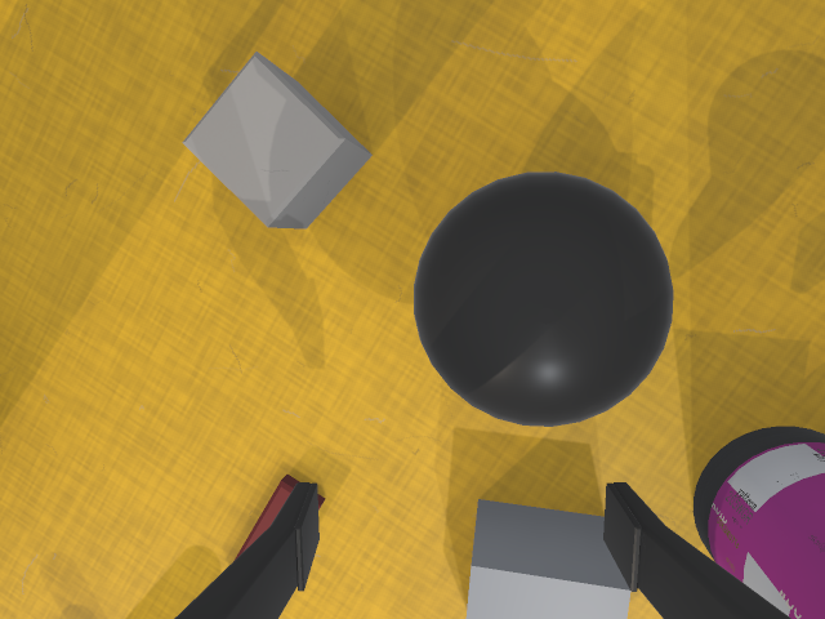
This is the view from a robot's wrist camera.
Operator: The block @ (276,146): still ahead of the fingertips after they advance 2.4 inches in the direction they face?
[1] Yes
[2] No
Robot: [2]
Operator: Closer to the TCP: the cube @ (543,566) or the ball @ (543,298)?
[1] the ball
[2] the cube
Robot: [2]
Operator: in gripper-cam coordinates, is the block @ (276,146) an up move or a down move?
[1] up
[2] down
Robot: [1]
